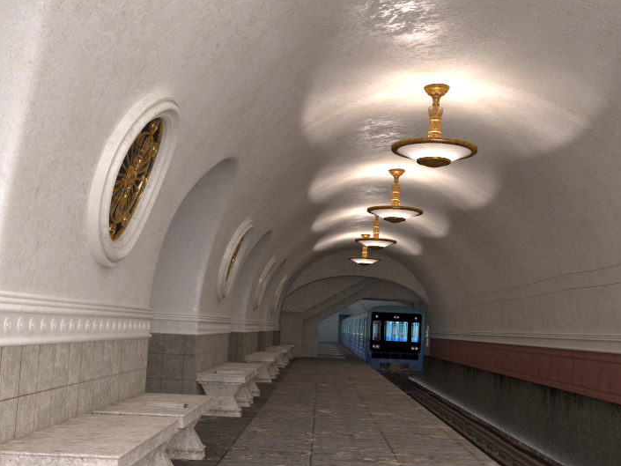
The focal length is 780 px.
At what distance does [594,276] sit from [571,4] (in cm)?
563

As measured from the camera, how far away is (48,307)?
4298 mm

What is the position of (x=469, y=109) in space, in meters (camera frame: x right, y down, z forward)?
(2.02, -1.56, 9.87)

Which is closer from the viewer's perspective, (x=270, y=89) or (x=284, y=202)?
(x=270, y=89)

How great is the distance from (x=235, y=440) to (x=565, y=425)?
735cm

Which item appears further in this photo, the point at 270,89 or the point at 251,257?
the point at 251,257

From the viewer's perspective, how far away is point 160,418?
4.97 metres

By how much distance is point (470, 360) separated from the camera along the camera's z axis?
68.1 ft

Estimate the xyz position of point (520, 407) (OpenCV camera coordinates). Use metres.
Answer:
(4.32, 3.59, 15.78)

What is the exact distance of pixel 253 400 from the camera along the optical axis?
38.4 ft

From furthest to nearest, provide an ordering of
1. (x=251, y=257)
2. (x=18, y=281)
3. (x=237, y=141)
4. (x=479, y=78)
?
(x=251, y=257) > (x=479, y=78) > (x=237, y=141) > (x=18, y=281)

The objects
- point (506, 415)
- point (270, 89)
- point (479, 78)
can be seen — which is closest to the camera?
point (270, 89)

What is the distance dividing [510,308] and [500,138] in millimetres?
6735

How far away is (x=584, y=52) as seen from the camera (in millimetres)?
7249

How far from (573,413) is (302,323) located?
17.8 m

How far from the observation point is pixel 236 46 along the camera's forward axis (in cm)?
581

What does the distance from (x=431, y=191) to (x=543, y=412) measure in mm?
4714

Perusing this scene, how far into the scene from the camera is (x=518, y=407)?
15.9m

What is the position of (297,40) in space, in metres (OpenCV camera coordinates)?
(-0.11, -1.60, 6.59)

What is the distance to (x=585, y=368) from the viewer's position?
11733 millimetres

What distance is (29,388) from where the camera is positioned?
411 centimetres

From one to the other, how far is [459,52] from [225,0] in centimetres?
365

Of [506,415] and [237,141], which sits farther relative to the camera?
[506,415]
